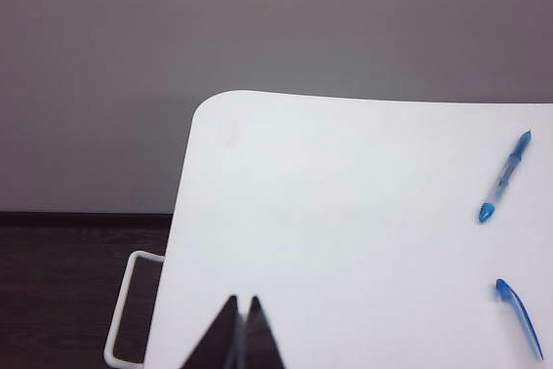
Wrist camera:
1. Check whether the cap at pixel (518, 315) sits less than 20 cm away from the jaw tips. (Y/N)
N
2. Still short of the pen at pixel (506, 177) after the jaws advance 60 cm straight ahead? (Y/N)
N
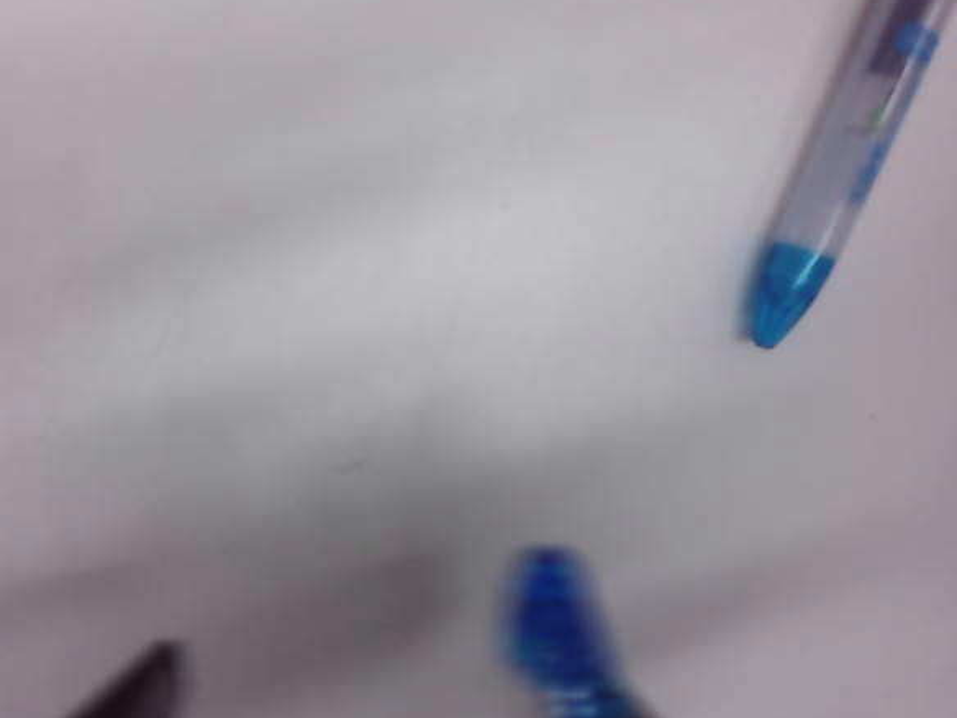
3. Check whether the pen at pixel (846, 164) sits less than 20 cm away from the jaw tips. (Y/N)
Y
